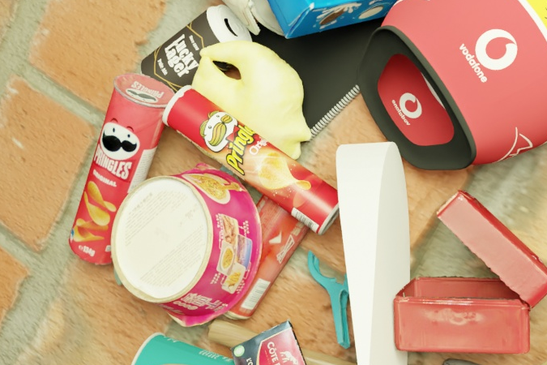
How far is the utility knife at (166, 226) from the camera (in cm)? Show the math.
Edge pixels: (169, 175), (169, 298)
Real span across the view ≈ 14.8 cm
Apparent span = 298 − 175 = 123 px
Focal length ≈ 740 px
Distance = focal length × real span / apparent span = 740 × 14.8 / 123 = 89.0 cm
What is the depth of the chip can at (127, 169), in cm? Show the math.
Edge pixels: (146, 75), (91, 262)
Real span across the view ≈ 23.3 cm
Apparent span = √((146 − 91)² + (262 − 75)²) = 195 px
Distance = focal length × real span / apparent span = 740 × 23.3 / 195 = 88.4 cm
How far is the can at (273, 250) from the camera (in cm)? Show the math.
Edge pixels: (291, 215), (225, 315)
Real span across the view ≈ 13.8 cm
Apparent span = √((291 − 225)² + (315 − 215)²) = 120 px
Distance = focal length × real span / apparent span = 740 × 13.8 / 120 = 85.1 cm
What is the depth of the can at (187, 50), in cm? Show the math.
Edge pixels: (144, 74), (232, 11)
Real span across the view ≈ 12.9 cm
Apparent span = √((232 − 144)² + (74 − 11)²) = 108 px
Distance = focal length × real span / apparent span = 740 × 12.9 / 108 = 88.4 cm
